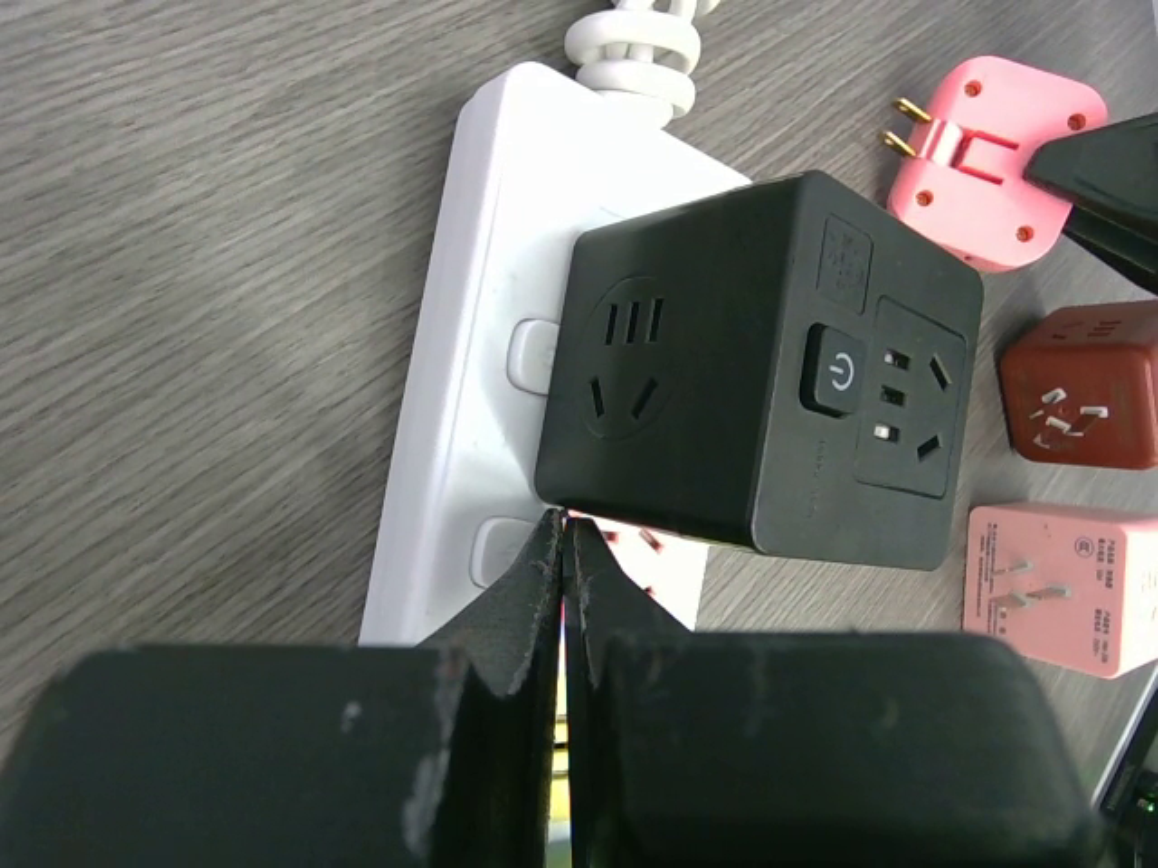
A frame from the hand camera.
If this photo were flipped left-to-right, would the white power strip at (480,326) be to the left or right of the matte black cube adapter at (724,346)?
right
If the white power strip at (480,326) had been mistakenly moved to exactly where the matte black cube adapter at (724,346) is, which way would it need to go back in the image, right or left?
left
